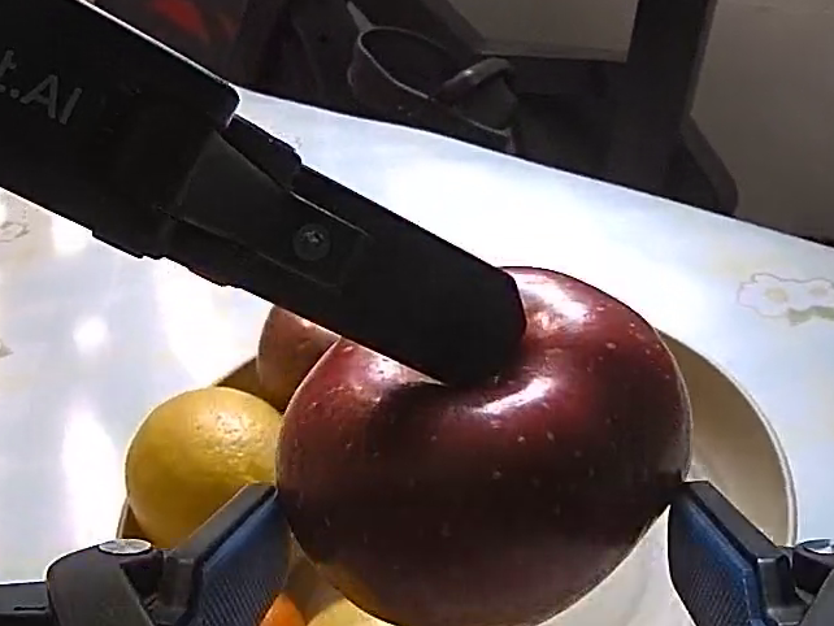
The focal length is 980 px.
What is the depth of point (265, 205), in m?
0.101
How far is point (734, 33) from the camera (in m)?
1.054
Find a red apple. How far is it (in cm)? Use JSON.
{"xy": [476, 509], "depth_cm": 11.7}
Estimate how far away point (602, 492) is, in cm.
12.1
